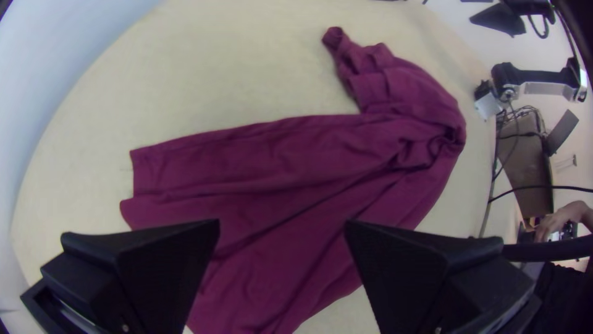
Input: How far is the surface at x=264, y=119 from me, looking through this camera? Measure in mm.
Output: roughly 245 millimeters
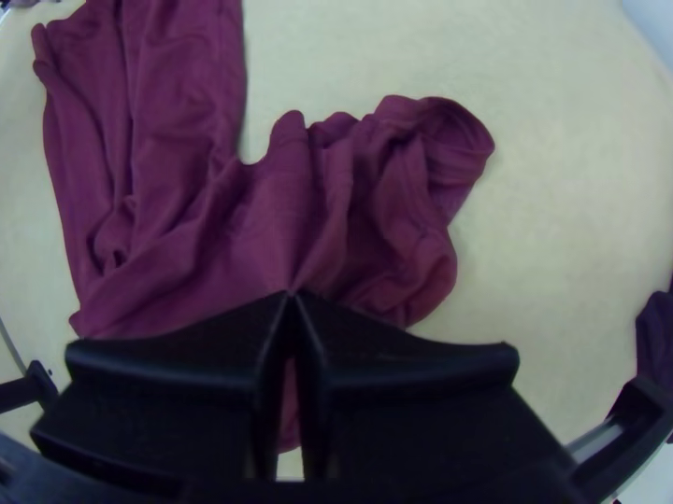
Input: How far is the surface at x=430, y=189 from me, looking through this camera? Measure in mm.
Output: roughly 181 millimeters
